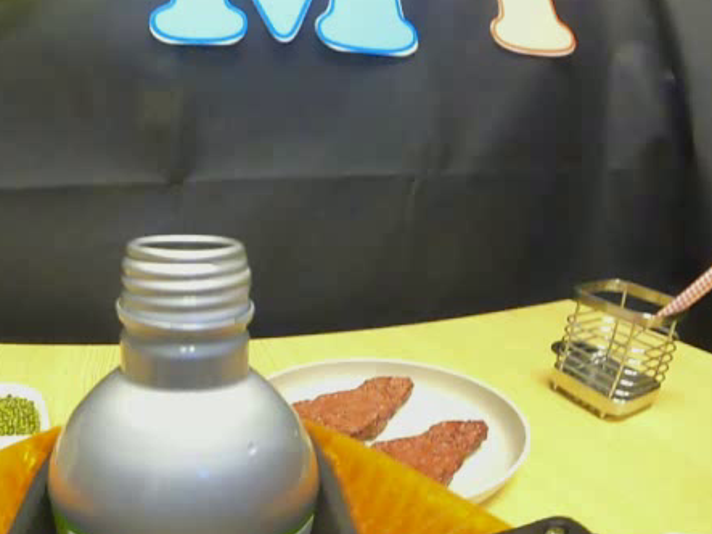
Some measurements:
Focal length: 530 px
Q1. Not the pixel distance, the real one: how far is pixel (343, 205) from the silver bottle at (185, 465)? In mm, please. Number only.
A1. 519

Q2. i need the depth for pixel (317, 50)
In mm, please. Number only.
A2. 545

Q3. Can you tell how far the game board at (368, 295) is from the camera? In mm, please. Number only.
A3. not in the image

